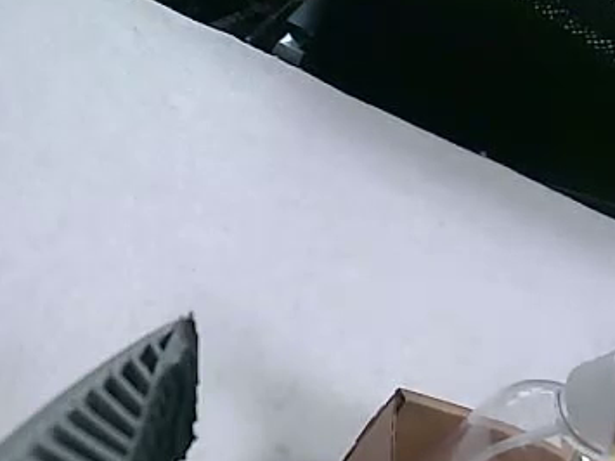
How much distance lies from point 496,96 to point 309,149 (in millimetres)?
263

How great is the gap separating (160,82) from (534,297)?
9.35 inches

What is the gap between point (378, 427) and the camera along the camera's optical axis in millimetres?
274

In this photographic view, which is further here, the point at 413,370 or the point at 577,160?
the point at 577,160

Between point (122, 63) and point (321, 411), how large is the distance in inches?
9.17

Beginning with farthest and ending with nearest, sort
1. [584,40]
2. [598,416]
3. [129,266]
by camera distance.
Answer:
[584,40]
[129,266]
[598,416]

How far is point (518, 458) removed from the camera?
0.22 meters

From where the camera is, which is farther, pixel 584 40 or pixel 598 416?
pixel 584 40

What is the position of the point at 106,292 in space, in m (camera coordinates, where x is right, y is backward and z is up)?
(-0.084, -0.327, -0.026)

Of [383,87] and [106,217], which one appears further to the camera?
[383,87]

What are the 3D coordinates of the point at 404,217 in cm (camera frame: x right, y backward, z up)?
(5.3, -43.6, 0.7)

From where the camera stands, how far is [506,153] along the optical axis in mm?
695

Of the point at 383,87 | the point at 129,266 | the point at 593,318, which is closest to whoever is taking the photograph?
the point at 129,266

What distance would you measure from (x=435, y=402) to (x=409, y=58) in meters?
0.45

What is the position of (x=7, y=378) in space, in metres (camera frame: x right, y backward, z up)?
(-0.109, -0.284, -0.054)

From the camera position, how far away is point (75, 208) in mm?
352

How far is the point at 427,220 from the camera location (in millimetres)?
440

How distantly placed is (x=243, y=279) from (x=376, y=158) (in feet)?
0.47

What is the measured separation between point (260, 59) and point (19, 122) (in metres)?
0.17

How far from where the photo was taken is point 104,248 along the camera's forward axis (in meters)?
0.34

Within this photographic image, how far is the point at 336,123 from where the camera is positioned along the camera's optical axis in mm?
475

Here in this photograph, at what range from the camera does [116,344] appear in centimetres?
31.1

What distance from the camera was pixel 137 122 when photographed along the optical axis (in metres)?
0.41
